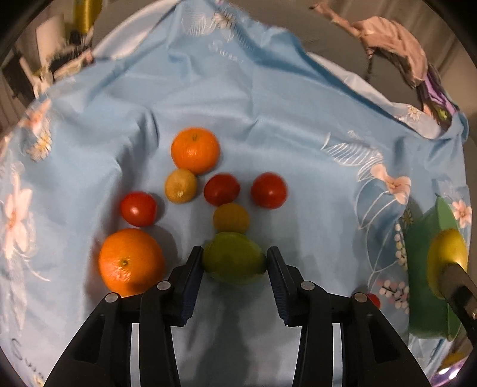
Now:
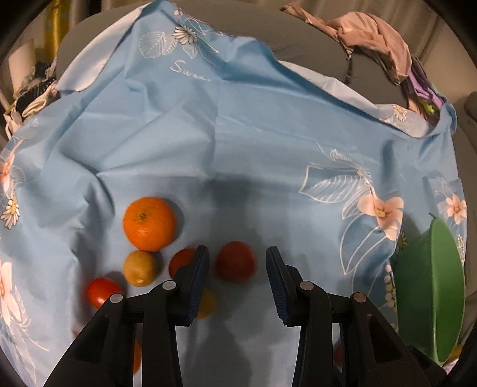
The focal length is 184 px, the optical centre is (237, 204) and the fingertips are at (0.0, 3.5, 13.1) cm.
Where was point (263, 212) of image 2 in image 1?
[291, 160]
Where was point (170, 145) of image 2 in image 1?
[215, 96]
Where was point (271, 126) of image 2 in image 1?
[298, 102]
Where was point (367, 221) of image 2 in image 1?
[379, 184]
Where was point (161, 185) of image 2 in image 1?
[207, 123]
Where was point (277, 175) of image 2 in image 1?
[305, 131]
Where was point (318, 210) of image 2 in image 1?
[336, 169]
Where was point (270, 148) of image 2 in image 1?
[297, 116]
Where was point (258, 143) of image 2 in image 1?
[287, 110]
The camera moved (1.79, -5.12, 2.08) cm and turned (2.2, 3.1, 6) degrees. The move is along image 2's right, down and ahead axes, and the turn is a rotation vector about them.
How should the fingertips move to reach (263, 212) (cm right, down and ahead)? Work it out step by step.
Same point in image 1: (291, 160)
Lens distortion: small
With the camera's turn undone = (291, 160) rotated by (-2.2, -3.1, -6) degrees = (276, 163)
Disparity in y = 163 - 212 = -49 px
Pixels from centre = 163 - 204 = -41 px
Depth = (focal length * move down - pixels from centre * move ahead) / disparity = (184 * (-5.12) - (-41) * 2.08) / (-49) = (-942.08 - (-85.28)) / (-49) = -856.8 / (-49) = 17.5 cm
Right of the camera = (x - centre x) * depth / focal length = (263 - 237) * 17.5 / 184 = 2.5 cm
Down from the camera = (y - centre y) * depth / focal length = (212 - 204) * 17.5 / 184 = 0.8 cm
Offset = (right, down, depth) - fingertips = (2.5, 0.8, 17.5) - (0.0, 3.5, 13.1) = (2.5, -2.7, 4.4) cm
Between the fingers? no
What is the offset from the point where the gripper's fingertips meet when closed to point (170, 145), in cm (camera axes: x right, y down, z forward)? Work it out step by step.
Same point in image 1: (215, 96)
Lens distortion: too large to triangulate
Depth: about 15.5 cm
Right of the camera: about -6.1 cm
Down from the camera: about -5.4 cm
Offset = (right, down, depth) - fingertips = (-6.1, -5.4, 15.5) - (0.0, 3.5, 13.1) = (-6.1, -8.9, 2.4) cm
Between the fingers? no
